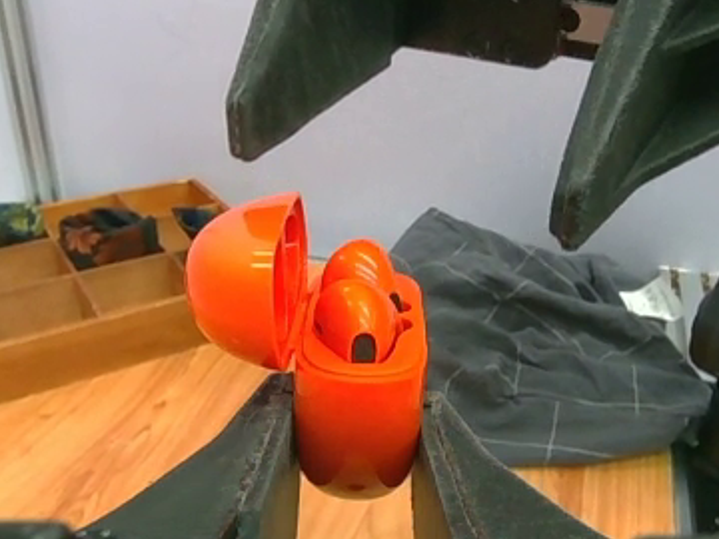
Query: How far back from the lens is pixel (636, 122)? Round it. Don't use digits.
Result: Thirteen centimetres.
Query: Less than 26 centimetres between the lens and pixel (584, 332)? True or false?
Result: False.
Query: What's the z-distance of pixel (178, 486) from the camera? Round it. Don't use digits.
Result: Nine centimetres.
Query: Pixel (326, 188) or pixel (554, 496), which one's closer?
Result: Pixel (554, 496).
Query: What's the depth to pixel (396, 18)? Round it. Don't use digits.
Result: Twenty centimetres.
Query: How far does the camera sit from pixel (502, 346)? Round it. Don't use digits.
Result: Fifty-nine centimetres.
